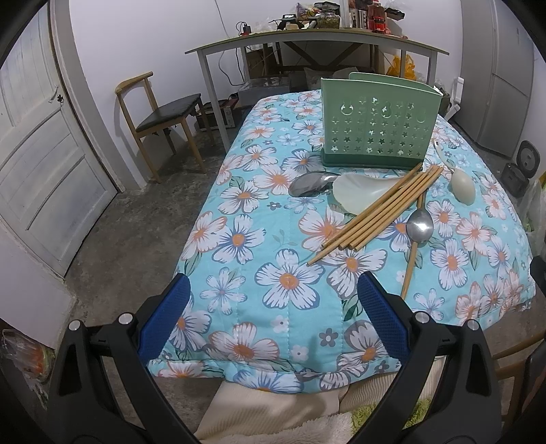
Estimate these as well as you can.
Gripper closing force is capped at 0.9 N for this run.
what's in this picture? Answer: A gripper's black fingers reach over a flower-patterned table holding several utensils and a green perforated basket, with a chair and a workbench behind.
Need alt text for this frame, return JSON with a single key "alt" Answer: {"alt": "Kitchen utensils and a green basket on a table with a floral cloth, seen from above a robot gripper"}
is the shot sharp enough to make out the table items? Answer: Yes, reasonably sharp
I'm wondering how far the wooden chair at (160, 116) is from the green perforated utensil holder at (377, 125). Give it in cm. Roughly is fine. Number only. Answer: 113
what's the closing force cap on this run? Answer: The closing force is capped at 0.9 N.
